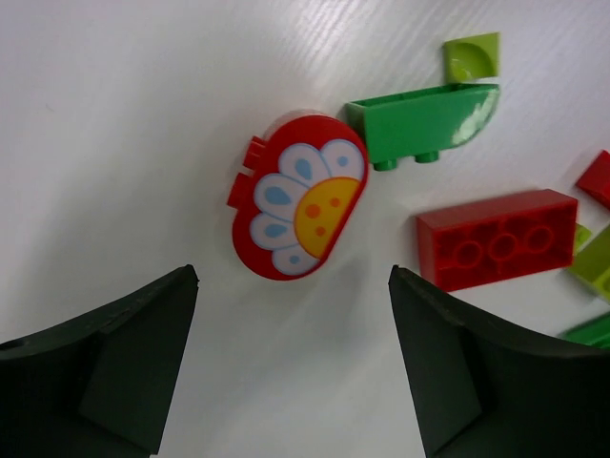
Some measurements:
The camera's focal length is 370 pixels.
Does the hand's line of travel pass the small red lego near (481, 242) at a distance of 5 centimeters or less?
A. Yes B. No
B.
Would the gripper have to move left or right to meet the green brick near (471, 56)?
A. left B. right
B.
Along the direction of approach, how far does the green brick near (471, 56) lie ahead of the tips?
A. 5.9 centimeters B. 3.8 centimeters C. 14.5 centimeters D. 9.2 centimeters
A.
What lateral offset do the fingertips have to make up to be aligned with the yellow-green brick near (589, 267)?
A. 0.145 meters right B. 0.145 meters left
A.
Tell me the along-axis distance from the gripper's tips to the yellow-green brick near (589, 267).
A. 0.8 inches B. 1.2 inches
A.
